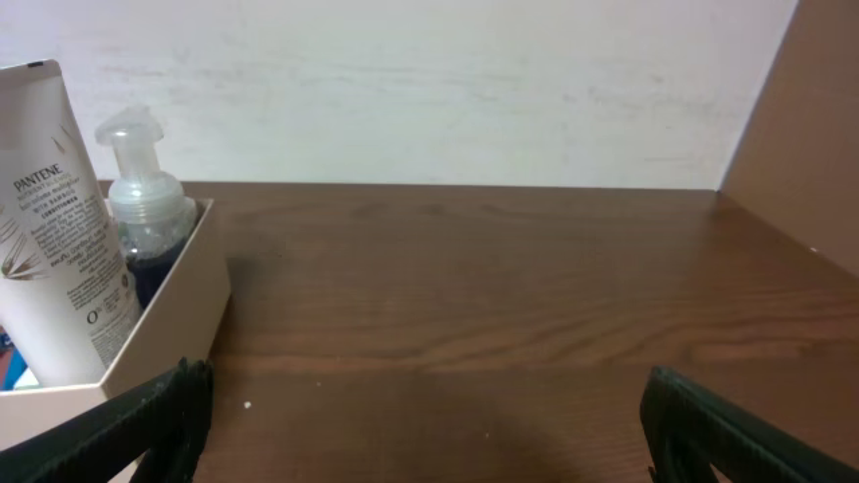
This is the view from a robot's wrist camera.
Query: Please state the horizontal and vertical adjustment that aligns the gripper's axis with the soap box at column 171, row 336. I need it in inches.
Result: Move 5.9 in to the left and 3.4 in down.
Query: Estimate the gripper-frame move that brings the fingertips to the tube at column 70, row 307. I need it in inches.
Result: In the end effector's own frame, reaching the tube at column 70, row 307 takes a move of 6.2 in to the left, 1.4 in down and 3.4 in forward.
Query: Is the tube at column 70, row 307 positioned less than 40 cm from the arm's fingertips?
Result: Yes
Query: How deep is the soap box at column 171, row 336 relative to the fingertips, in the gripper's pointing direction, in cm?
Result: I'd say 13.5 cm.
